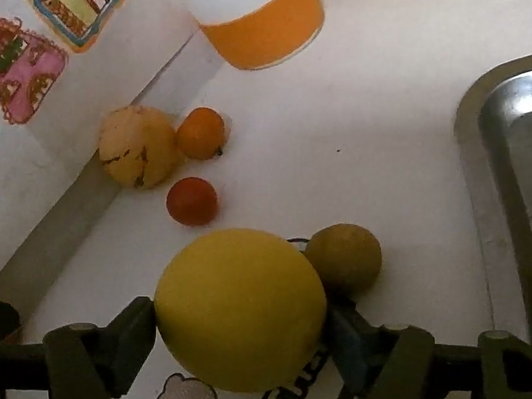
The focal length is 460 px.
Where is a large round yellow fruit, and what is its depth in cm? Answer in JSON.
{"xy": [239, 308], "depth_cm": 12.1}
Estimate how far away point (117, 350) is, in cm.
10.0
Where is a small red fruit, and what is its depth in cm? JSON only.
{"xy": [191, 201], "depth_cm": 22.8}
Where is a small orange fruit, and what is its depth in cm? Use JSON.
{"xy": [201, 132], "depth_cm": 25.5}
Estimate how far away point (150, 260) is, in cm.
24.1
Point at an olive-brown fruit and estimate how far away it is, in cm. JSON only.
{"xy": [345, 258], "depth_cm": 16.1}
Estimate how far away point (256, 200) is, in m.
0.230
